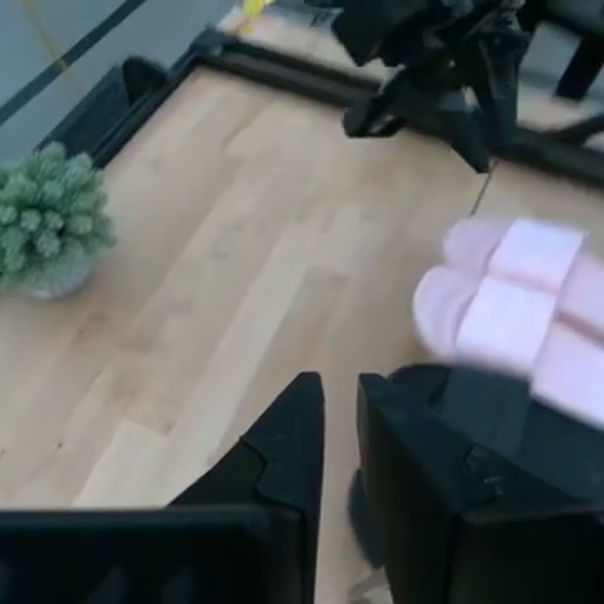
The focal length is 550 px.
- Report the depth value at the pink strap at <537, 250>. In m, please. A rough figure will do. Use a full sentence.
- The depth of the pink strap at <537, 250> is 0.54 m.
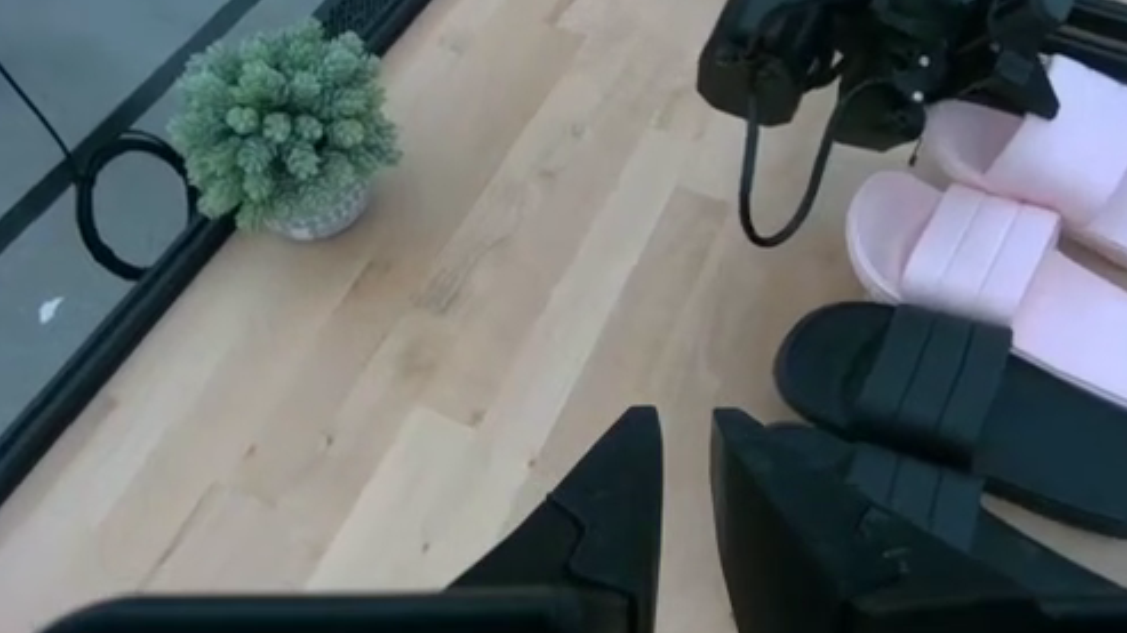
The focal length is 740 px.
- Report the depth value at the pink strap at <988, 238>. In m, please. A rough figure will do. Use a full sentence.
- The depth of the pink strap at <988, 238> is 0.47 m.
